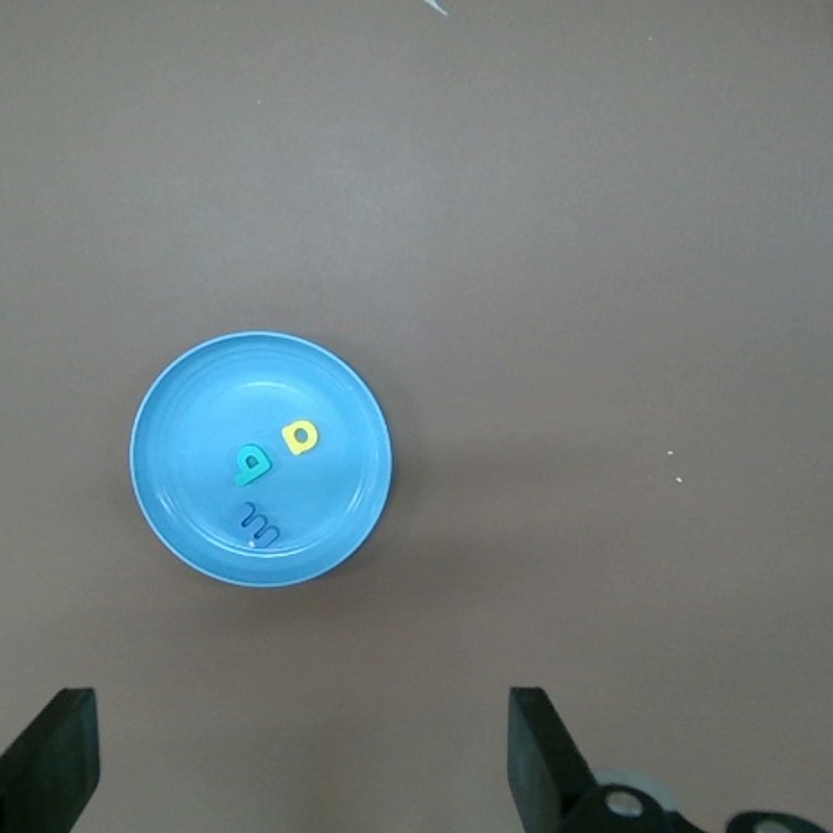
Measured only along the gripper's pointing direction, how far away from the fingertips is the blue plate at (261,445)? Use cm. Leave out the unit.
38.3
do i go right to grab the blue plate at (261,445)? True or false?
False.
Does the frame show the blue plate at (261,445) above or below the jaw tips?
Above.
